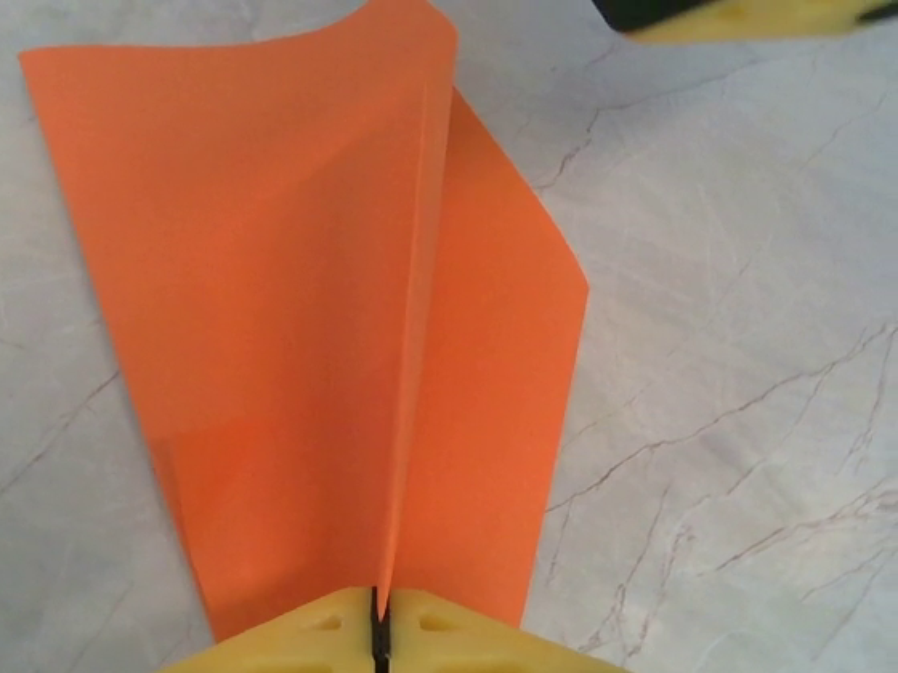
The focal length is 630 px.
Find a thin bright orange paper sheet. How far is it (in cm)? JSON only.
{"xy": [340, 292], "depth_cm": 12.3}
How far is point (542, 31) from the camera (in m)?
0.175
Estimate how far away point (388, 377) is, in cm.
11.6
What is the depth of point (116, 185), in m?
0.127
